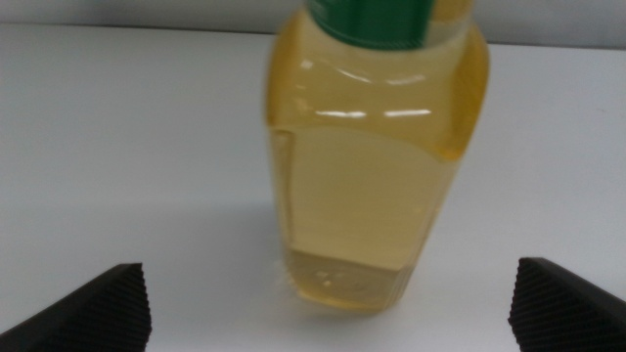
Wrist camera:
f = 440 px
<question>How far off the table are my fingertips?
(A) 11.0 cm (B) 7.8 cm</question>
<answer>B</answer>
